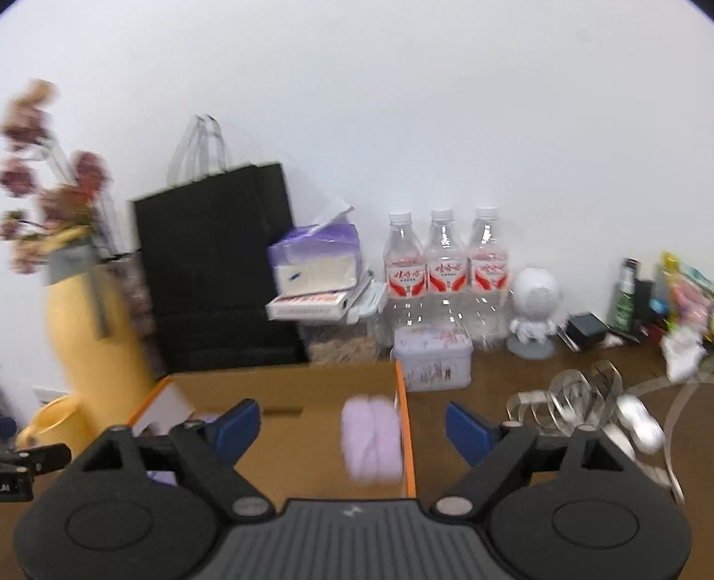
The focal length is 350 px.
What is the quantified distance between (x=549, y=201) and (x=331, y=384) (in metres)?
0.415

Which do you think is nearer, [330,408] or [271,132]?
[330,408]

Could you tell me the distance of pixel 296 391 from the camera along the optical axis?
412 millimetres

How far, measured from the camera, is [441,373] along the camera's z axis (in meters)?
0.434

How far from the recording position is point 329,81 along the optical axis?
1.457 feet

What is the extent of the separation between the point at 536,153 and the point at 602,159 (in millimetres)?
123

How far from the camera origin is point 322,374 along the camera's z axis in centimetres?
40.0

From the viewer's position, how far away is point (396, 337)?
1.523 feet

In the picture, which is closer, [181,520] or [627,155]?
[181,520]

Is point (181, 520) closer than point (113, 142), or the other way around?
point (181, 520)

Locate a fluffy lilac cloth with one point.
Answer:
(372,444)

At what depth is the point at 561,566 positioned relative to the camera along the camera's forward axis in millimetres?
33

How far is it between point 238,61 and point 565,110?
50.6 centimetres

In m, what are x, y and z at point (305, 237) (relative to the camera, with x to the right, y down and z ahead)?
(-0.059, -0.061, 0.396)

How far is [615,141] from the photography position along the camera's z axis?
0.406 metres

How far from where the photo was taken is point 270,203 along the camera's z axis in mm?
438

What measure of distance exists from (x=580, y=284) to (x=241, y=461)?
570 mm

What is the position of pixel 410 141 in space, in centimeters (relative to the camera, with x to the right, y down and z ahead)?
(7.6, -21.5, 46.3)
